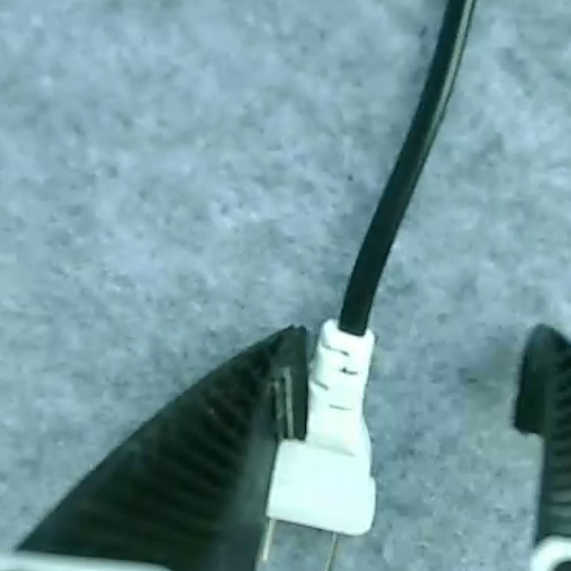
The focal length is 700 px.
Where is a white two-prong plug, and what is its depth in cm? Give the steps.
Pixel: (321, 447)
Opposite edges: (317, 529), (349, 335)
Span in pixels = √((349 - 317)² + (529 - 335)²) = 197 px
Physical span ≈ 3.6 cm
Depth = focal length × physical span / span in pixels = 700 × 3.6 / 197 = 12.8 cm
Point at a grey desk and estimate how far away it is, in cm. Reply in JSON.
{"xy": [34, 82], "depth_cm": 12.0}
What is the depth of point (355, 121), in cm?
11.9
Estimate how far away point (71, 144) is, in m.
0.123
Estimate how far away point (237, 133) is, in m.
0.121
